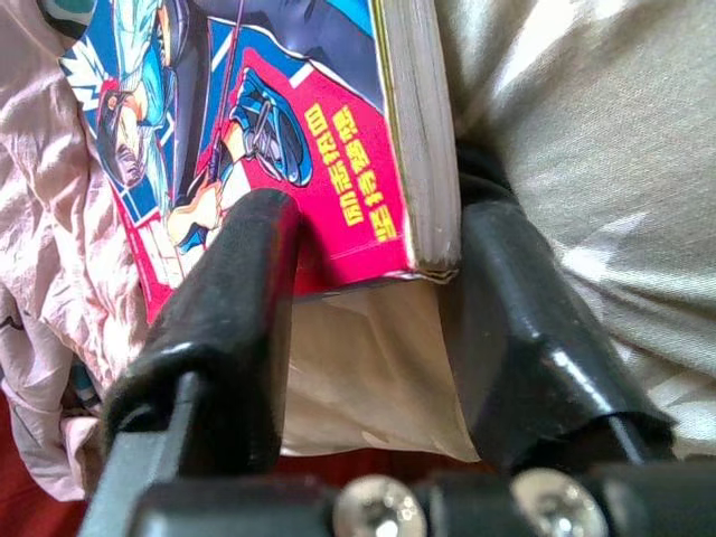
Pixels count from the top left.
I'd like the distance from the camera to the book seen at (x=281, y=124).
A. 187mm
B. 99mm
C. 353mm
B.

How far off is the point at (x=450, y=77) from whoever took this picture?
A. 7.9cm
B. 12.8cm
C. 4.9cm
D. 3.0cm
A.

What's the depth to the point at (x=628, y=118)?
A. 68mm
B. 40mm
A.

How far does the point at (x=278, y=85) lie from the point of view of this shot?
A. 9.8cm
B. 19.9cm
A.

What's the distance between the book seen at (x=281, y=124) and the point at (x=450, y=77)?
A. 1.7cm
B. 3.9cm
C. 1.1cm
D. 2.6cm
B.

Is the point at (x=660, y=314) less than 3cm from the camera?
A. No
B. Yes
A.

